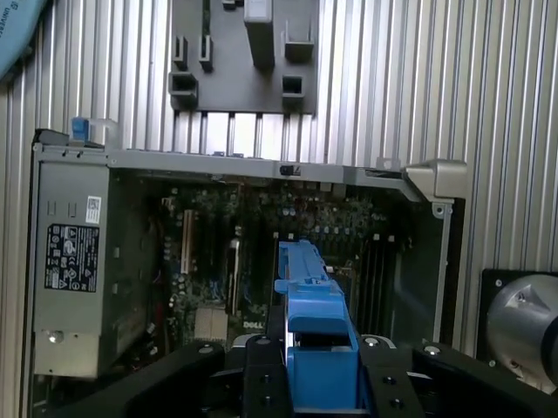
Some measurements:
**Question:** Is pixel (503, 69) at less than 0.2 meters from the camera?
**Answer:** no

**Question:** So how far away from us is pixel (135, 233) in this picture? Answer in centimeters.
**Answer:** I'd estimate 39.2 centimeters.

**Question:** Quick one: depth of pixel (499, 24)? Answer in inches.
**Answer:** Roughly 19.2 inches from the viewpoint.

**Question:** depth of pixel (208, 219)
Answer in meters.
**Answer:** It's 0.471 meters away.

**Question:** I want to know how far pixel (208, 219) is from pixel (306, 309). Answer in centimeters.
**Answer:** ~37.8 centimeters

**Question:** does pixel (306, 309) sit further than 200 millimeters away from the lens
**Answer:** no

